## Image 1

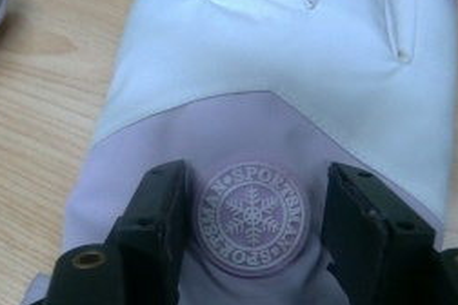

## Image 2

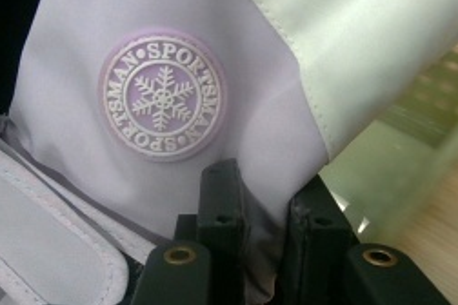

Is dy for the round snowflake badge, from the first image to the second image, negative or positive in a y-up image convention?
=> Positive.
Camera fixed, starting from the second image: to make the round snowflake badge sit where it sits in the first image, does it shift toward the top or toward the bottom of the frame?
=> Toward the bottom.
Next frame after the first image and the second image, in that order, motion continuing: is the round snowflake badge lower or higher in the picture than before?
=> Higher.
